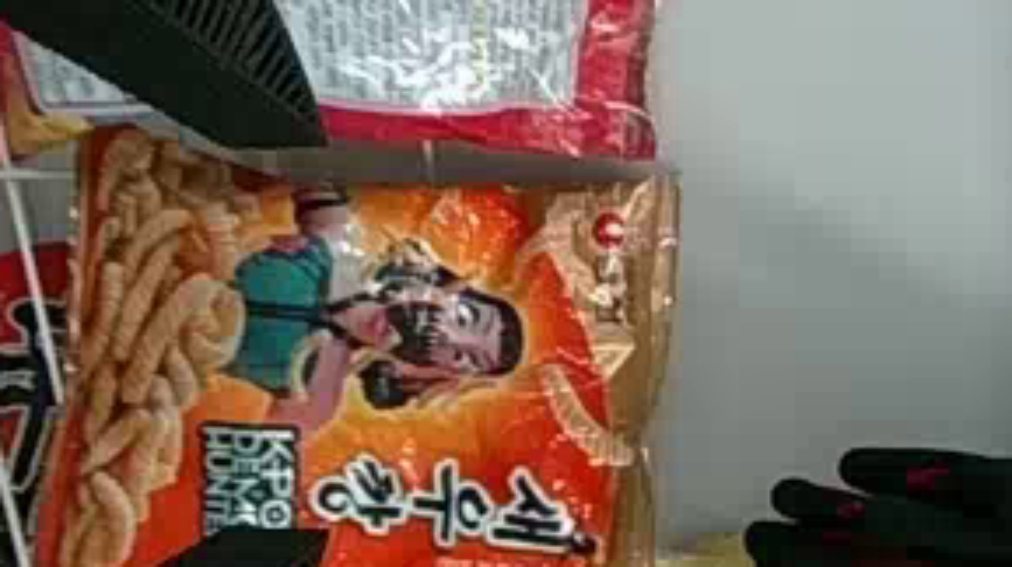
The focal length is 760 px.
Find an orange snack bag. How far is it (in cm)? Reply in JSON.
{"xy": [369, 355], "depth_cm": 26.1}
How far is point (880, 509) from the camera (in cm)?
21.6
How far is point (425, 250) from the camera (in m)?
0.274
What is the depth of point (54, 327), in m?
0.315
